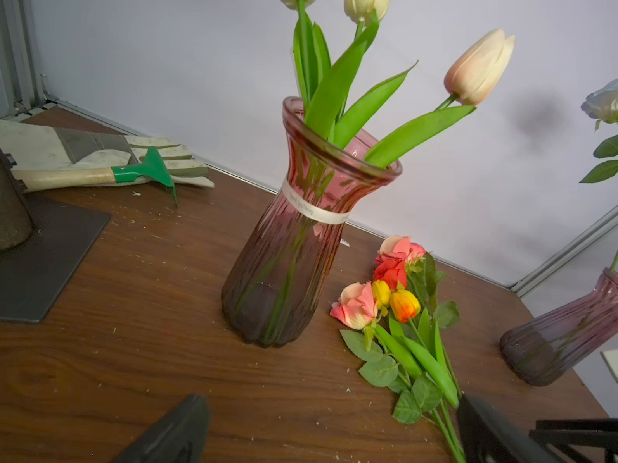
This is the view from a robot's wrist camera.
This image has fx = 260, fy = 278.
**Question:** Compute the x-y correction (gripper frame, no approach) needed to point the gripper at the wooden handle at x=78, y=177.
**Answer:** The gripper should go 29.4 centimeters to the left and 2.5 centimeters up.

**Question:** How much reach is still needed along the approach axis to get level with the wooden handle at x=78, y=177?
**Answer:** Around 24.8 centimeters forward.

